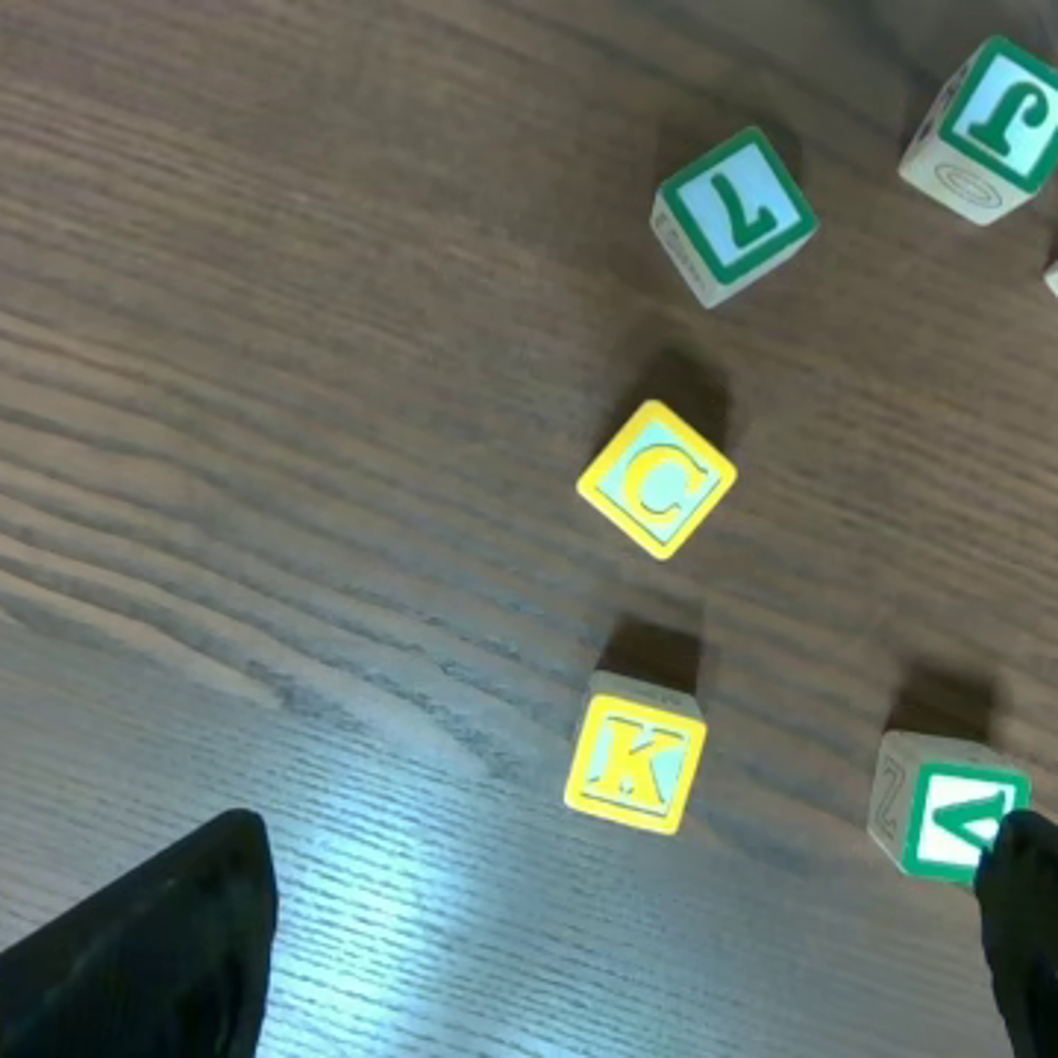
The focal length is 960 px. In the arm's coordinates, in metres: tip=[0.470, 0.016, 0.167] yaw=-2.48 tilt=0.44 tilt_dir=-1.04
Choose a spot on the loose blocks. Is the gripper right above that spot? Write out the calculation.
Loose blocks: at (659, 486)
Going straight down, the gripper lands at: (579, 639)
Gap right in the image ~ 0.019 m
Gap up in the image ~ 0.042 m
Image right, in the arm's axes = (cos(yaw), sin(yaw)) = (cos(-2.48), sin(-2.48)) = (-0.789, -0.614)
Image up, in the arm's axes = (-sin(yaw), cos(yaw)) = (0.614, -0.789)
Move = gap right * image right + gap up * image up = 0.019 * (-0.789, -0.614) + 0.042 * (0.614, -0.789) = (0.011, -0.045) m
New position = tip + move = (0.470, 0.016) + (0.011, -0.045) = (0.481, -0.029) m
Length of the move = sqrt(0.011**2 + (-0.045)**2) = 0.046 m
Lined up (within 0.02 m)? 0.046 >= 0.02, so no
